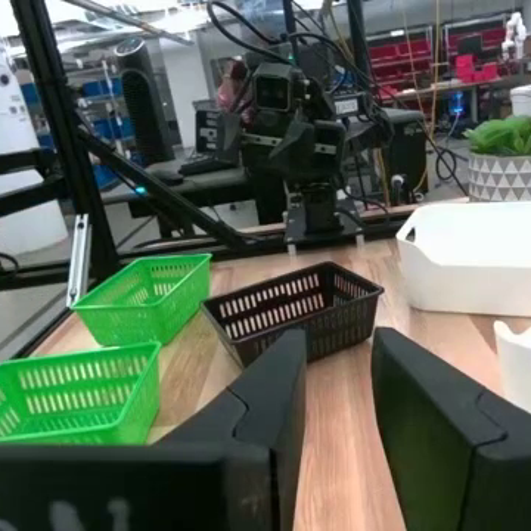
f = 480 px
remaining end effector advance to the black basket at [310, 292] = 41.1 centimeters.
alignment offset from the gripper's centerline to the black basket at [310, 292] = 1.1 centimeters to the right / 16.6 centimeters down.
